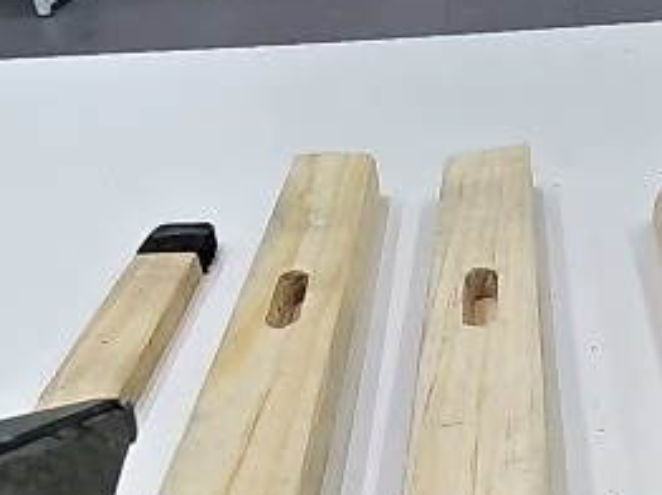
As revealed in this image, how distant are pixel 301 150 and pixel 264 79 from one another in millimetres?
104

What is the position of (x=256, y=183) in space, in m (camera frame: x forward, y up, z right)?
(0.378, 0.029, -0.034)

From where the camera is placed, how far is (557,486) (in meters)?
0.20

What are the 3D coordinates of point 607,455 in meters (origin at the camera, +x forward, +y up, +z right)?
(0.202, -0.058, 0.078)

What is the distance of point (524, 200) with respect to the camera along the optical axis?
0.28m

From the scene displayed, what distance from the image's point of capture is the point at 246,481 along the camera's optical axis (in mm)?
184

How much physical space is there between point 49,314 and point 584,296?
20.0 centimetres

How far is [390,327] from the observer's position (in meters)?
0.27

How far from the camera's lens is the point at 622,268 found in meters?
0.28

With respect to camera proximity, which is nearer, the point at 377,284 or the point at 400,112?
the point at 377,284

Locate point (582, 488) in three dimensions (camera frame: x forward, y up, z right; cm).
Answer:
(19.3, -6.4, 6.8)

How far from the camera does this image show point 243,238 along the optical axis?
0.34m

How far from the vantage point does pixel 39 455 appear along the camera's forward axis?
0.08m

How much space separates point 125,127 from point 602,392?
1.044 ft

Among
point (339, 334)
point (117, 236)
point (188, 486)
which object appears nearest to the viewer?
point (188, 486)

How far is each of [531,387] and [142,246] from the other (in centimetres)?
17.2

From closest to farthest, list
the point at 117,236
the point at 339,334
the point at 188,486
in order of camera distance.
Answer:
the point at 188,486
the point at 339,334
the point at 117,236

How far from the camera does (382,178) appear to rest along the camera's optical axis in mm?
364

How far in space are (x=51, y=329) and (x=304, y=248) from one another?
0.10 metres

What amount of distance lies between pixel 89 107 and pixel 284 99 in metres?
0.12

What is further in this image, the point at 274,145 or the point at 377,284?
the point at 274,145

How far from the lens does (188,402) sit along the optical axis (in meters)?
0.25

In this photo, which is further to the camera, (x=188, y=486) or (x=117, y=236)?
(x=117, y=236)
